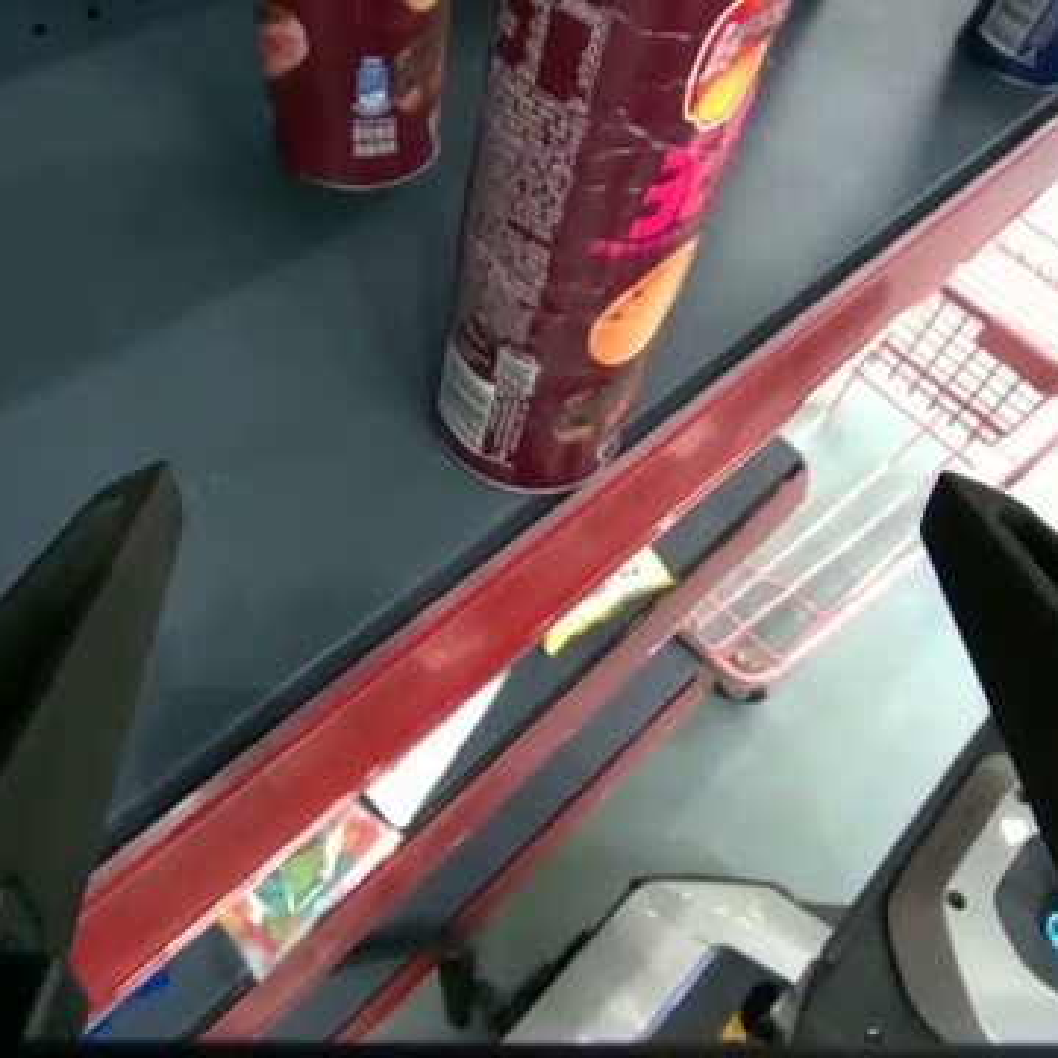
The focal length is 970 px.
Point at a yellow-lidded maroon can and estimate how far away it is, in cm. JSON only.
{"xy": [621, 74], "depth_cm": 19.9}
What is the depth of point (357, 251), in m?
0.38
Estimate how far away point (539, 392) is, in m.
0.28
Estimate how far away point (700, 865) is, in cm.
124.9
